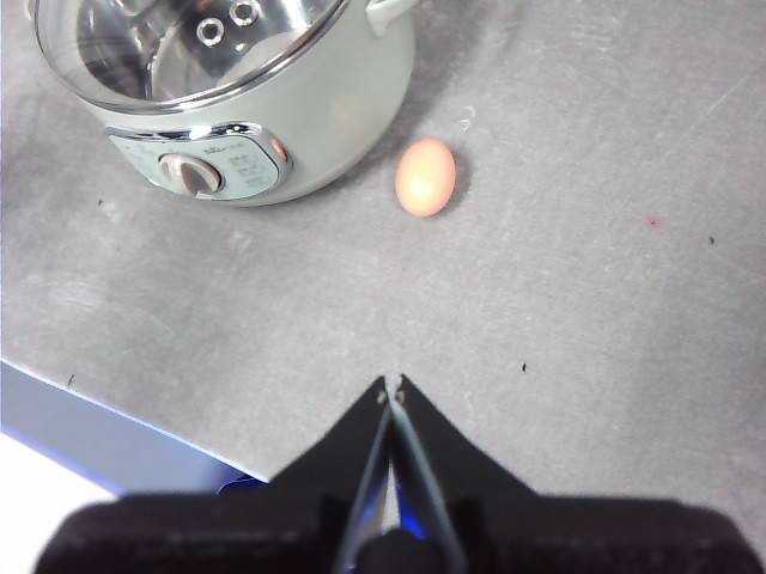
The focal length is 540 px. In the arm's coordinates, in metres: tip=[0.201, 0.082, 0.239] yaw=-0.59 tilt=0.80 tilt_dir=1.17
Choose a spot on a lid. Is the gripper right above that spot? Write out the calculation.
Lid: pixel (137, 56)
Spot straight below the gripper: (456, 468)
Gap right in the picture: about -0.241 m
Gap up in the picture: about 0.311 m
Picture right, in the arm's axes = (cos(yaw), sin(yaw)) = (cos(-0.59), sin(-0.59)) = (0.831, -0.556)
Picture up, in the arm's axes = (-sin(yaw), cos(yaw)) = (0.556, 0.831)
Move = gap right * picture right + gap up * picture up = -0.241 * (0.831, -0.556) + 0.311 * (0.556, 0.831) = (-0.027, 0.392) m
Target = tip + move = (0.201, 0.082) + (-0.027, 0.392) = (0.174, 0.474) m
Length of the move = sqrt((-0.027)^2 + 0.392^2) = 0.393 m
Lined up (within 0.02 m)? 0.393 >= 0.02, so no
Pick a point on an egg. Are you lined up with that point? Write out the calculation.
Egg: pixel (426, 173)
Spot straight below the gripper: (456, 468)
Gap right in the picture: about -0.011 m
Gap up in the picture: about 0.192 m
Picture right, in the arm's axes = (cos(yaw), sin(yaw)) = (cos(-0.59), sin(-0.59)) = (0.831, -0.556)
Picture up, in the arm's axes = (-sin(yaw), cos(yaw)) = (0.556, 0.831)
Move = gap right * picture right + gap up * picture up = -0.011 * (0.831, -0.556) + 0.192 * (0.556, 0.831) = (0.098, 0.166) m
Target = tip + move = (0.201, 0.082) + (0.098, 0.166) = (0.299, 0.248) m
Length of the move = sqrt(0.098^2 + 0.166^2) = 0.193 m
Lined up (within 0.02 m)? 0.193 >= 0.02, so no
